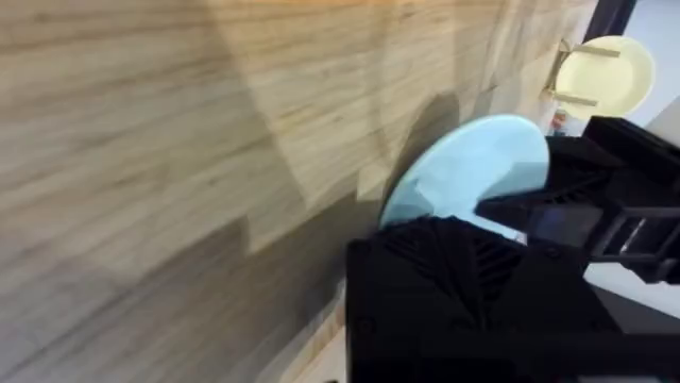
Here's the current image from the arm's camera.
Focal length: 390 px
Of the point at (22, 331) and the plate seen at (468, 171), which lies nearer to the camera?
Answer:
The point at (22, 331).
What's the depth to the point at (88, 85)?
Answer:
6.1 cm.
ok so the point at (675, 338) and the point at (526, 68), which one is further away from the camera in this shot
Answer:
The point at (526, 68).
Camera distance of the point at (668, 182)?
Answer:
21.5 cm.
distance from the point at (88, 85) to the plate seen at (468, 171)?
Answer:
18.6 cm.
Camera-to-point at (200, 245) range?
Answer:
9.4 cm.
